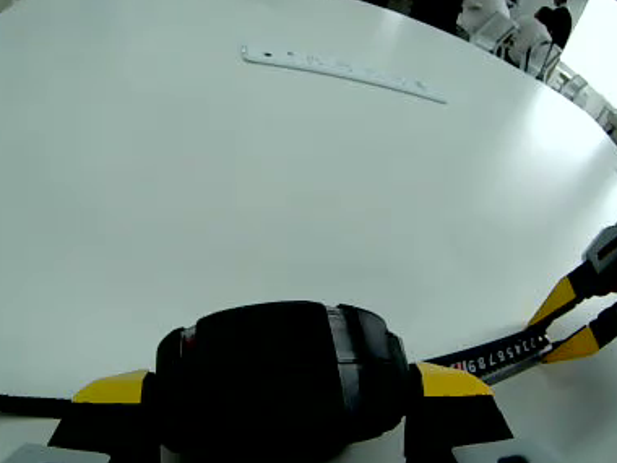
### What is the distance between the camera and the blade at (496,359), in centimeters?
19.3 centimeters

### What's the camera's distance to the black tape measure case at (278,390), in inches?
3.0 inches

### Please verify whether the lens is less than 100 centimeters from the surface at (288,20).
yep

